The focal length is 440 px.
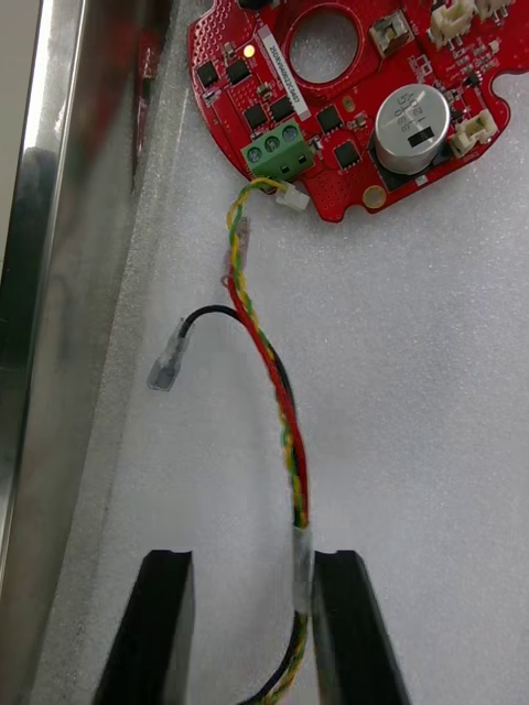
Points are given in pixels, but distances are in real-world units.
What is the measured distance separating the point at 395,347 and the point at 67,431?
0.319ft

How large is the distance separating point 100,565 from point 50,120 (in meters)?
0.127

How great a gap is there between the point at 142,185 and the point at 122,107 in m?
0.021

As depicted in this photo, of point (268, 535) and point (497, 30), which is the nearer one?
point (497, 30)

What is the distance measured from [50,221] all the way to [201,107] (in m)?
0.055

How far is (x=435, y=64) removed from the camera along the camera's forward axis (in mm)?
107

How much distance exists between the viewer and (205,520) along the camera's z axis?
13.3 cm

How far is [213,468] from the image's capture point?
0.432 ft

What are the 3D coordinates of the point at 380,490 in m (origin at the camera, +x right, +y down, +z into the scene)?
(0.037, 0.041, 0.127)

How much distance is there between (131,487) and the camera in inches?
5.28

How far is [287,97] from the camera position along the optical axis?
118 mm

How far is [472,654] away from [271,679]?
0.061 metres

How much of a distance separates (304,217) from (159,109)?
0.053m

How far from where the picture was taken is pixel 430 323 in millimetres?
123

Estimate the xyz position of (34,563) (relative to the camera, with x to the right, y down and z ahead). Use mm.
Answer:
(-64, 61, 124)

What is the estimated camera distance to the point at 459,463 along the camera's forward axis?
125 mm

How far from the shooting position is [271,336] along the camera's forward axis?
12.8 cm

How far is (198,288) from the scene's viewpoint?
12.9cm

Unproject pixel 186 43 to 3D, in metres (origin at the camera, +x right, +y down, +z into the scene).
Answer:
(-0.020, -0.089, 0.124)

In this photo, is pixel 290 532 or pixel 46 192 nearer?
pixel 46 192
